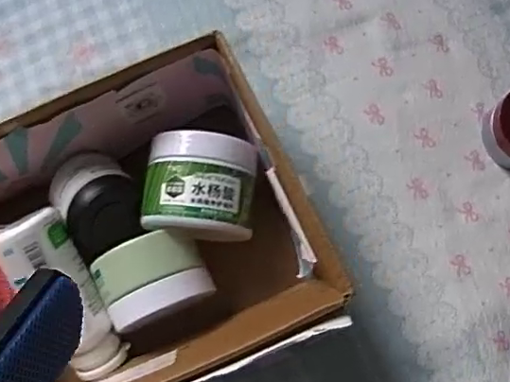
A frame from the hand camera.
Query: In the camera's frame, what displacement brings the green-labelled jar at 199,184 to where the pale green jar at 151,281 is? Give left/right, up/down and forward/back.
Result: left by 2.5 centimetres; down by 5.3 centimetres; back by 1.6 centimetres
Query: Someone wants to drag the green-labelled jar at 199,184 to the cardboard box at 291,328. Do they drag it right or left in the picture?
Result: right
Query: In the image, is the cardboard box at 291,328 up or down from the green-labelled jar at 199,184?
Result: down
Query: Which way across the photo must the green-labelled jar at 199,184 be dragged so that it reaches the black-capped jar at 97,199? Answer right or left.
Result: left
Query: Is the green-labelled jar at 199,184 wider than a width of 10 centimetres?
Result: no
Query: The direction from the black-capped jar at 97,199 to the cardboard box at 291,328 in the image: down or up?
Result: down
